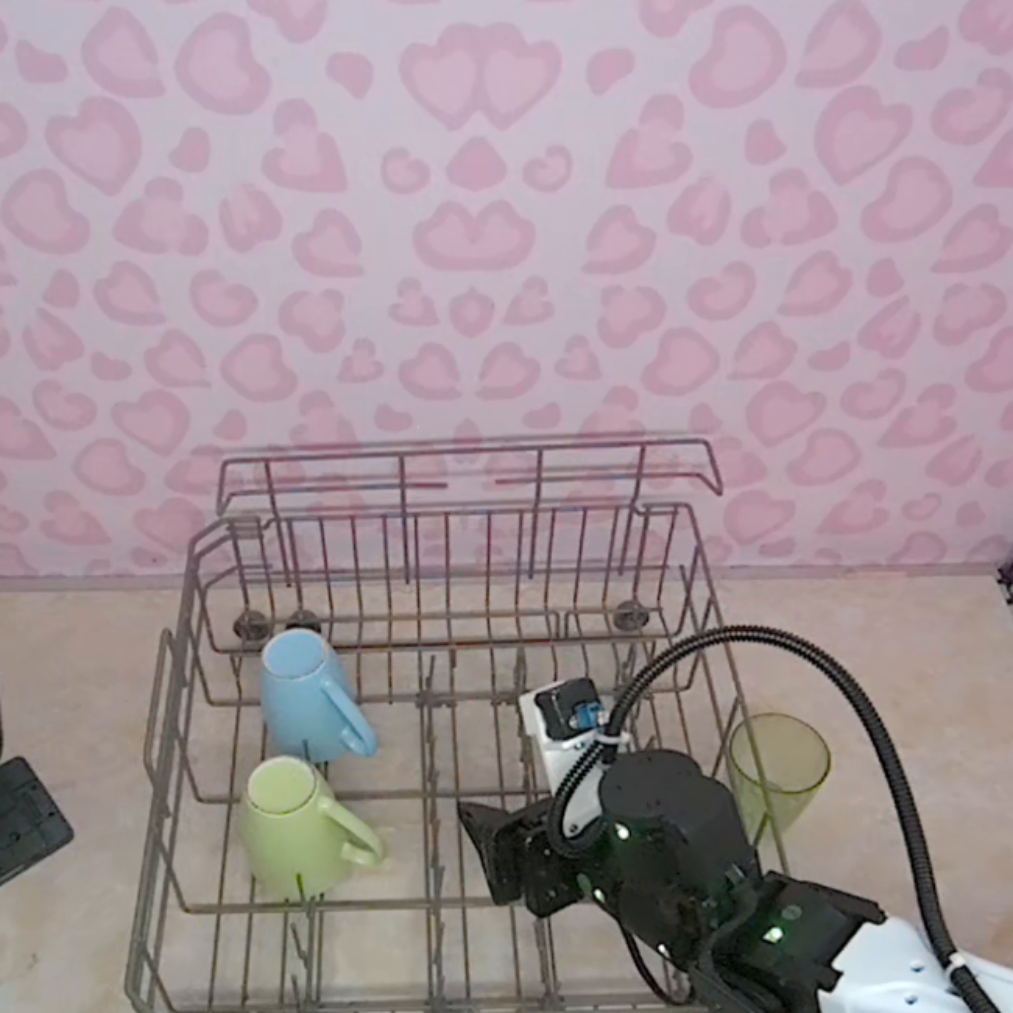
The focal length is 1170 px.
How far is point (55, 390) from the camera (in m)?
1.085
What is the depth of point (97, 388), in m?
1.090
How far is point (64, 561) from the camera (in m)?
1.238
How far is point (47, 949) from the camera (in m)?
0.962
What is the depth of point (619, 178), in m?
0.947
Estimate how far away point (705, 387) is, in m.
1.094
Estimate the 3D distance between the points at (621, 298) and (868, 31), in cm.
26.4
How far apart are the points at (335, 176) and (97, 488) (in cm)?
40.2
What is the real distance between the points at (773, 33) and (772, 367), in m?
0.294
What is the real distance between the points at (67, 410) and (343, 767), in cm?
42.7
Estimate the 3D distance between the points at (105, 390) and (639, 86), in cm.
53.3
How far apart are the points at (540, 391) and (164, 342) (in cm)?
34.8
